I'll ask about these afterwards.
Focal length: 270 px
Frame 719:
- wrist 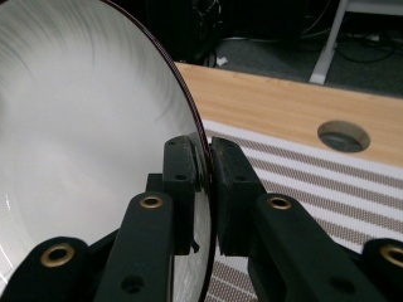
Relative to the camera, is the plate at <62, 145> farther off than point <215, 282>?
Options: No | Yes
No
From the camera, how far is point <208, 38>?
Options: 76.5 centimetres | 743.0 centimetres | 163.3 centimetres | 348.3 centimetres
163.3 centimetres
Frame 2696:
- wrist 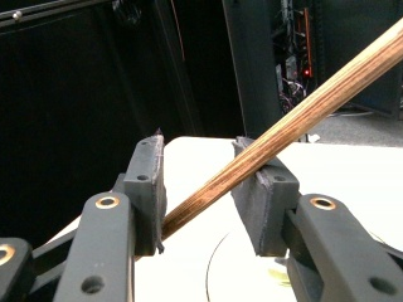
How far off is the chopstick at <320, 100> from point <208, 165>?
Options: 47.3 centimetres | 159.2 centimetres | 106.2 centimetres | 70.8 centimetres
47.3 centimetres
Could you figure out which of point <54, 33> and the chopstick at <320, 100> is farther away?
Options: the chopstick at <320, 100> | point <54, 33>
point <54, 33>
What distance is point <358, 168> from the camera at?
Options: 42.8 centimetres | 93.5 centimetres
42.8 centimetres
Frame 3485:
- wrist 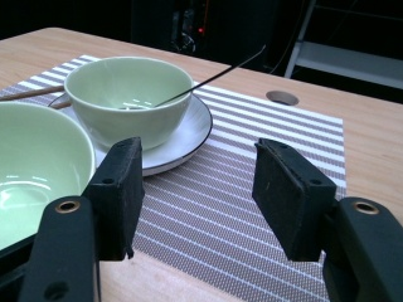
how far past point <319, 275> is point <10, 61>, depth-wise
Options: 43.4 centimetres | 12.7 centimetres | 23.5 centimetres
23.5 centimetres
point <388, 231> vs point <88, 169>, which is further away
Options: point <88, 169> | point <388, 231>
point <88, 169>
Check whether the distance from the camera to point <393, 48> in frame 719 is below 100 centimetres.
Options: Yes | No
No
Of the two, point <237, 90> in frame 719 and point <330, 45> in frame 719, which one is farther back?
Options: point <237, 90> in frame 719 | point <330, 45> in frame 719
point <330, 45> in frame 719
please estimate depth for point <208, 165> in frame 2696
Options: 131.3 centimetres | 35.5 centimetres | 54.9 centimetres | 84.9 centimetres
54.9 centimetres
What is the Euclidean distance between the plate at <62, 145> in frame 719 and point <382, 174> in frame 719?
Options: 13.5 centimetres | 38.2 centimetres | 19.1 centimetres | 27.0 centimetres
27.0 centimetres
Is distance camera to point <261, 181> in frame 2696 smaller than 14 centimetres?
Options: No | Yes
Yes
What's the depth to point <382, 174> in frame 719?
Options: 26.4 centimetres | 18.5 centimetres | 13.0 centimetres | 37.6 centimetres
26.4 centimetres
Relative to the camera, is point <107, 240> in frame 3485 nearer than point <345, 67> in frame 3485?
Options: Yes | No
Yes
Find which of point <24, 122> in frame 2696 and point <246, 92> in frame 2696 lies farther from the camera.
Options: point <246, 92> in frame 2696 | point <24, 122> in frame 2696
point <246, 92> in frame 2696
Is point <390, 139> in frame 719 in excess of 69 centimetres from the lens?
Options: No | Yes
No
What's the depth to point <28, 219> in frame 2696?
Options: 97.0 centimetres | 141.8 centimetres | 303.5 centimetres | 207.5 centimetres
97.0 centimetres
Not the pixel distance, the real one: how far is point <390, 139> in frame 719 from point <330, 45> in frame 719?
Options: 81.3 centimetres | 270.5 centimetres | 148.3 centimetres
148.3 centimetres
